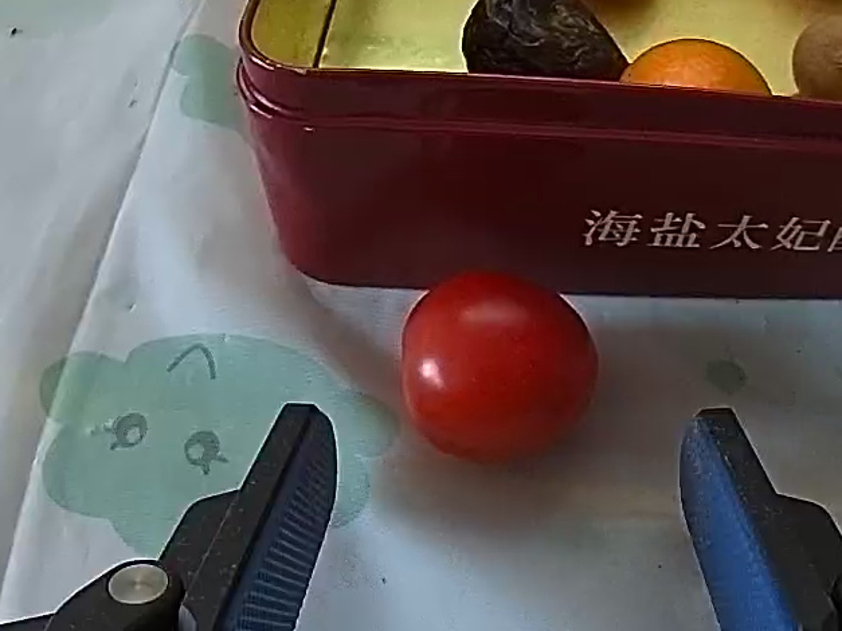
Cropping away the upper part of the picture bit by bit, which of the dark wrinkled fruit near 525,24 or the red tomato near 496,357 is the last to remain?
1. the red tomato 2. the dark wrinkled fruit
1.
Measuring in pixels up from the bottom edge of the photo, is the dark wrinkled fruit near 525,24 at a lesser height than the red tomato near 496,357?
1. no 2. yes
1.
